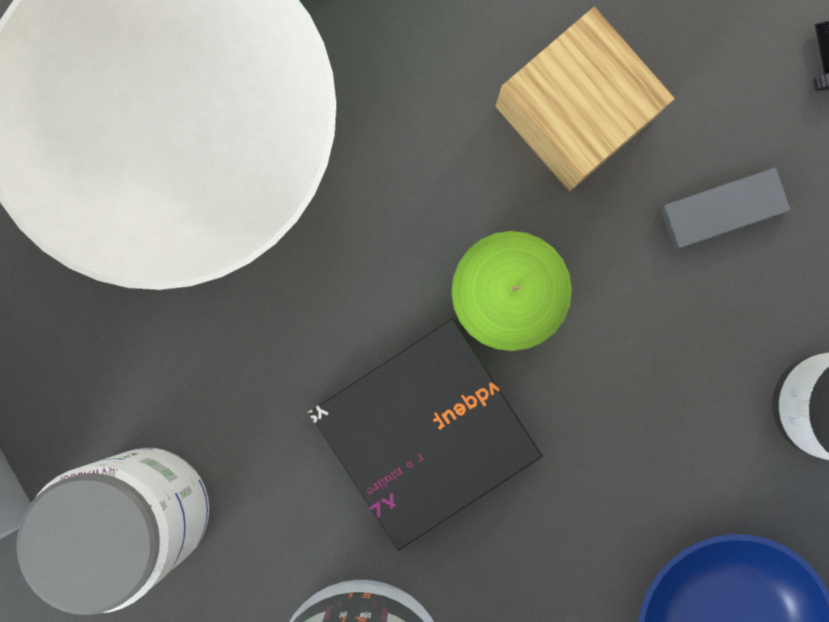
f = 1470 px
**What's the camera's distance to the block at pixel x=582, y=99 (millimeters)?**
718mm

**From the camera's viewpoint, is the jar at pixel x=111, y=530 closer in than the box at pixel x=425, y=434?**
yes

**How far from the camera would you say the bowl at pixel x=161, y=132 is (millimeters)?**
775mm

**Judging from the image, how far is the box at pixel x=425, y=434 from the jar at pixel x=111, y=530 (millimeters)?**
185mm

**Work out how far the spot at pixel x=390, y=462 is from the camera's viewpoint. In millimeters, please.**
746mm

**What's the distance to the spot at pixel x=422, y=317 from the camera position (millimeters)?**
776mm

